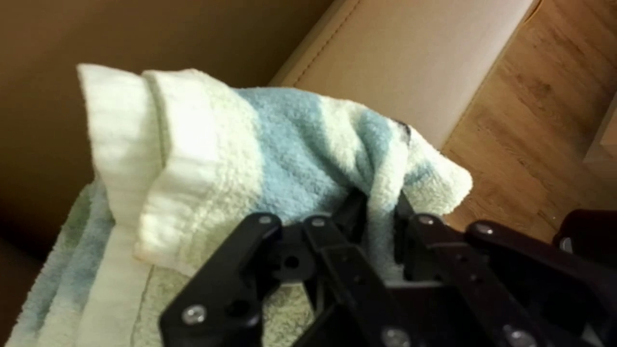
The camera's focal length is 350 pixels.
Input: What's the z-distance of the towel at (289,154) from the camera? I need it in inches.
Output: 5.8in
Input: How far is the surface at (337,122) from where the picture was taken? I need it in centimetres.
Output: 14.9cm
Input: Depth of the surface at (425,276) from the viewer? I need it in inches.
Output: 4.4in
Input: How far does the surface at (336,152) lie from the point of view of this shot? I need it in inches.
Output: 5.8in
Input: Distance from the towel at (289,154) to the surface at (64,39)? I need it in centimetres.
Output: 32.8cm
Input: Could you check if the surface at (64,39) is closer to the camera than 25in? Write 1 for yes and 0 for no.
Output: 1
